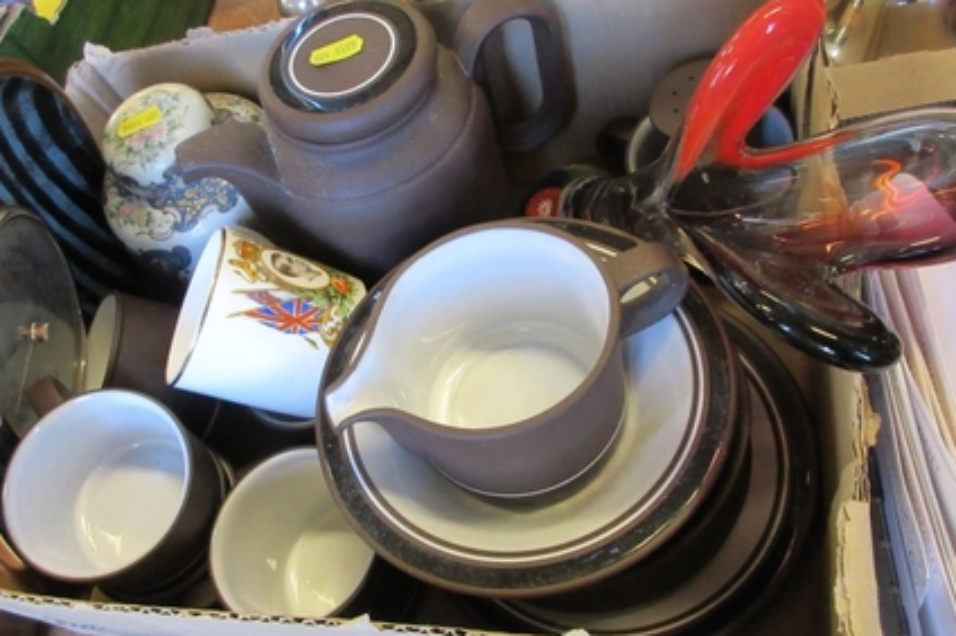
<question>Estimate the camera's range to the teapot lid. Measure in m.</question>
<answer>Judging by eye, the teapot lid is 0.696 meters from the camera.</answer>
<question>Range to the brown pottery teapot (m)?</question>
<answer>The z-distance from the camera to the brown pottery teapot is 0.681 meters.</answer>
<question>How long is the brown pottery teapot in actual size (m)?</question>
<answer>The real-world length of the brown pottery teapot comes to approximately 0.210 meters.</answer>
